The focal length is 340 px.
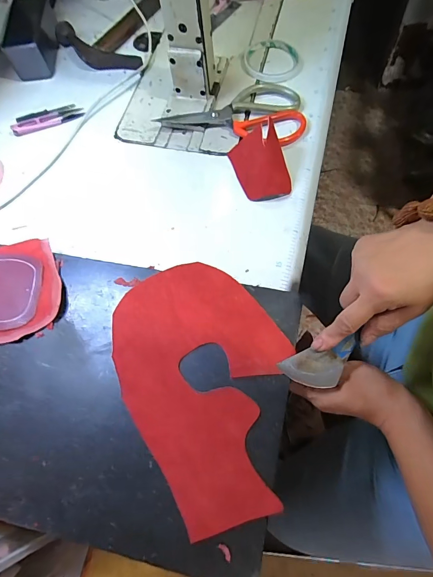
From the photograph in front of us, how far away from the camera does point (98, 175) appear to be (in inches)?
18.44

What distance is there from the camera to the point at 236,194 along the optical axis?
44.3 centimetres

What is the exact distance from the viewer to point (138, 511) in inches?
10.89

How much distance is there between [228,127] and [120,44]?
282 mm

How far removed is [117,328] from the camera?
0.35 meters

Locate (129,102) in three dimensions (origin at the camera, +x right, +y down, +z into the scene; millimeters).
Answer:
(-126, -275, 531)

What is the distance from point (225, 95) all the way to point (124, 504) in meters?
0.53

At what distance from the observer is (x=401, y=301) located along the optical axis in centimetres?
25.7

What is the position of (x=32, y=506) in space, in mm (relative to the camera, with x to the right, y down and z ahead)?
(-156, 188, 286)

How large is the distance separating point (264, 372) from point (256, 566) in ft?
0.50

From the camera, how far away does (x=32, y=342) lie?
0.35 m

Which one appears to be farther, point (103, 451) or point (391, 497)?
point (391, 497)

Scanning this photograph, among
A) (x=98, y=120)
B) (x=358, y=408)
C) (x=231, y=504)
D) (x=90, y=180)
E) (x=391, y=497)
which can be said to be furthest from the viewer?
(x=98, y=120)

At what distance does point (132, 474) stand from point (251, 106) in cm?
47.9

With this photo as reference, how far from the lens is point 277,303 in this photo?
1.134ft

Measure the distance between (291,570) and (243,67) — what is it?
735 mm

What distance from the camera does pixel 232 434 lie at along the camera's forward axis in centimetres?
29.4

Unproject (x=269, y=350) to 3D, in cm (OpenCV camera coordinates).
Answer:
(5.2, 6.1, 32.0)

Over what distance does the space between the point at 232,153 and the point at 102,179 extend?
175 millimetres

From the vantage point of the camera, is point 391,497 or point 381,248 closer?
point 381,248

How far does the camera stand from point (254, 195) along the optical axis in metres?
0.43

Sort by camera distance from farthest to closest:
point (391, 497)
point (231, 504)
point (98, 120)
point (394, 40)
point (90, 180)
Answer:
point (394, 40), point (98, 120), point (90, 180), point (391, 497), point (231, 504)

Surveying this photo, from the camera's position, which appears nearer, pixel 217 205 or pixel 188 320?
pixel 188 320
